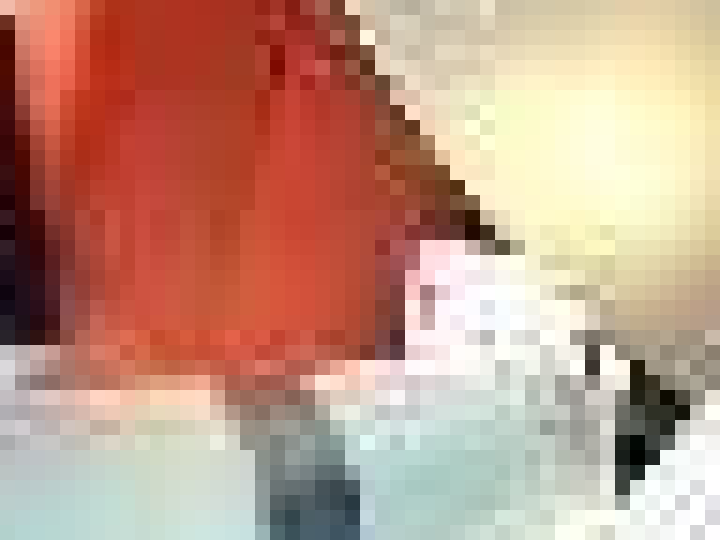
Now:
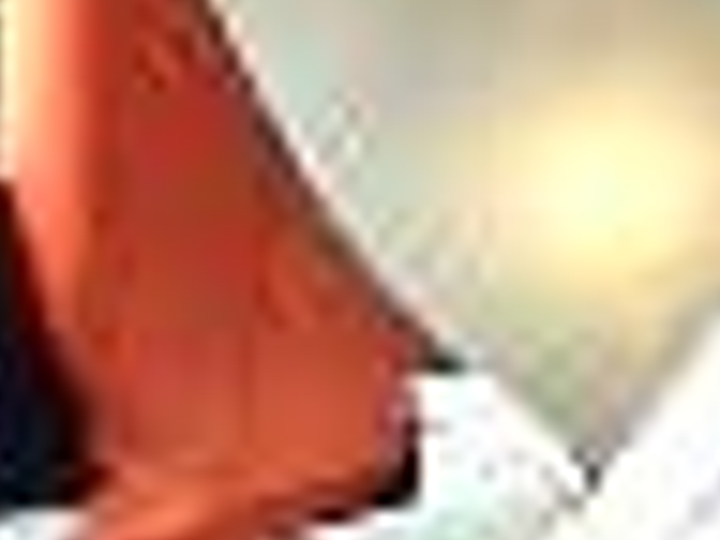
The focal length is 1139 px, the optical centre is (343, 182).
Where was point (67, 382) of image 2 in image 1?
[43, 220]
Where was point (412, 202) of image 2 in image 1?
[456, 49]
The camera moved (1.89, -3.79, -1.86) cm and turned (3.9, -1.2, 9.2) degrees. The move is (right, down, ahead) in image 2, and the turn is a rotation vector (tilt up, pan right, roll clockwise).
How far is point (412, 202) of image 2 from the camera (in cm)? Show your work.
Same point in image 1: (456, 49)
Lens distortion: small
With the camera's turn undone = (456, 49) rotated by (-3.9, 1.2, -9.2) degrees = (463, 108)
Parallax in y = 108 − 202 = -94 px
Pixels from centre = 108 − 182 = -74 px
Depth = (focal length × move down − pixels from centre × move ahead) / parallax = (1139 × (-3.79) − (-74) × (-1.86)) / (-94) = (-4316.81 − 137.64) / (-94) = -4454.45 / (-94) = 47.4 cm
